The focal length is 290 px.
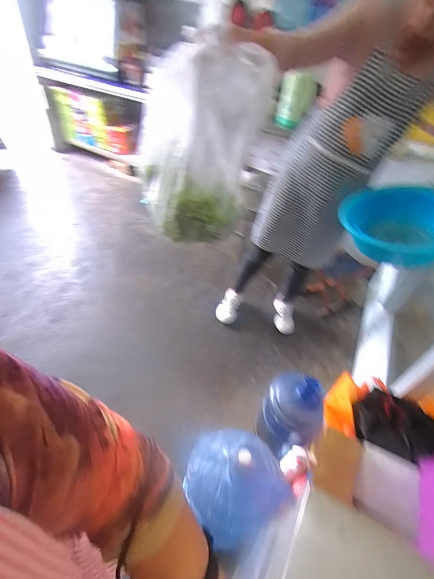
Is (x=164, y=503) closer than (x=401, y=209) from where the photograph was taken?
Yes

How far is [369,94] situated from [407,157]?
1045mm

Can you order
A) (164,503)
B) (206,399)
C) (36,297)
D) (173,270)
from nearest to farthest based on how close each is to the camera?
(164,503), (206,399), (36,297), (173,270)

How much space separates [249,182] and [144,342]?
1.345 metres

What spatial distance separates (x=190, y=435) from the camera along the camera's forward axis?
4.305 ft

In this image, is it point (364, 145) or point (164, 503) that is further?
point (364, 145)

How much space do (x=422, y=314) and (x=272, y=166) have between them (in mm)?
1594

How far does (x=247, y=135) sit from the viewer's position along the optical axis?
0.761 meters

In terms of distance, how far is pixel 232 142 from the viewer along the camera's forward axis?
766 millimetres

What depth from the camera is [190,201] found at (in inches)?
32.68

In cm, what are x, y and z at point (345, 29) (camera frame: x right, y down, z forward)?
(39.9, -80.9, 88.7)

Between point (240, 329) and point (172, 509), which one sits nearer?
point (172, 509)

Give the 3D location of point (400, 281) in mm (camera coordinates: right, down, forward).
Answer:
(864, -38, 1347)

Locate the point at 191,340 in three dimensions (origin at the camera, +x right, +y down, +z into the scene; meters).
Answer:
(-0.147, 0.298, 1.673)

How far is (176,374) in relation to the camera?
1.520 m

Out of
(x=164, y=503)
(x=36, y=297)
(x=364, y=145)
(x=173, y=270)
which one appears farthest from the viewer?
(x=173, y=270)

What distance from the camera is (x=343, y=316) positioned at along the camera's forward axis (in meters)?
1.910

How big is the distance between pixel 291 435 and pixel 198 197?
888mm

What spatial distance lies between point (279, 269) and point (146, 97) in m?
1.793

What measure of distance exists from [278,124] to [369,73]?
1390mm

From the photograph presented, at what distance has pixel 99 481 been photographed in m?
0.235

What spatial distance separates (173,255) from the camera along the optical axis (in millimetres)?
2123

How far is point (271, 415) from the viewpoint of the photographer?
1131mm
